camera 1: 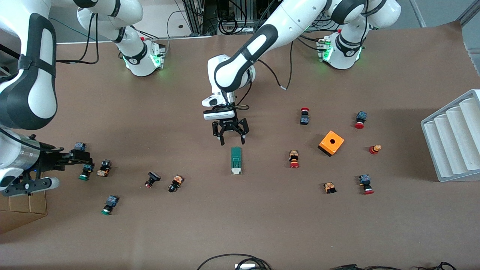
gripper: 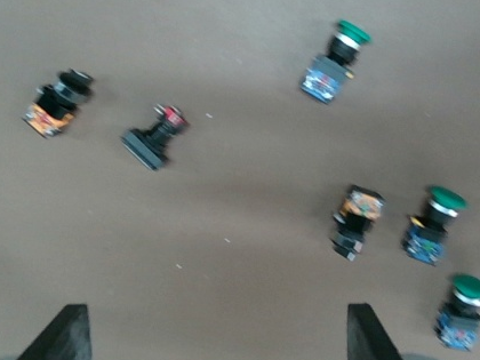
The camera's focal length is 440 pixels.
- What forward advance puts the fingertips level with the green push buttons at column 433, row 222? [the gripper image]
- 11.7 inches
